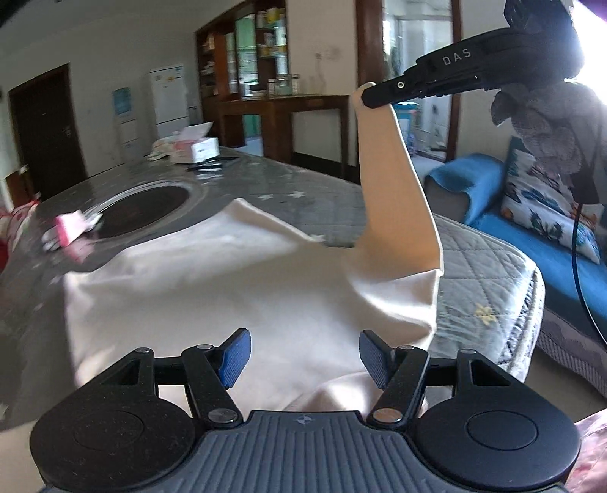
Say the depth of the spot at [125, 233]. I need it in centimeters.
38.7 cm
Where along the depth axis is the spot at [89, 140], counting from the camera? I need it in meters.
2.908 m
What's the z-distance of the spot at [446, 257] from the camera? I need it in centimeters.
29.8 cm
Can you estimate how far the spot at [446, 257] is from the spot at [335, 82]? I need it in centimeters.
228.5 cm
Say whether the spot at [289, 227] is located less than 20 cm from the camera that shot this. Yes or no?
no
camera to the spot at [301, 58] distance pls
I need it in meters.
2.093 m
